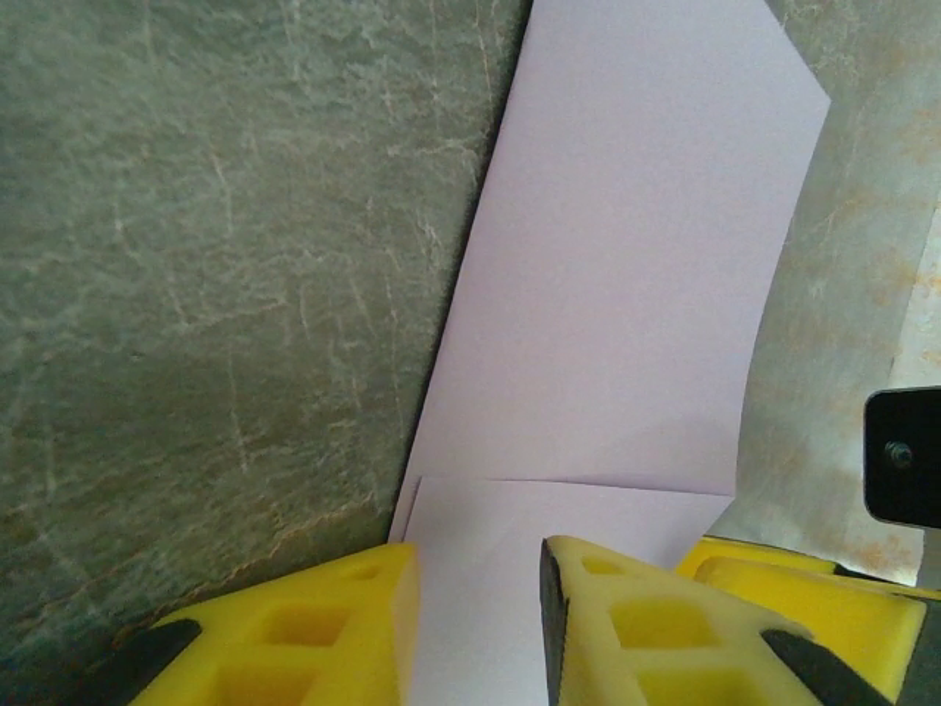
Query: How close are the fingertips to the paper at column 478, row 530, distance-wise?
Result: Distance is 1.4 cm.
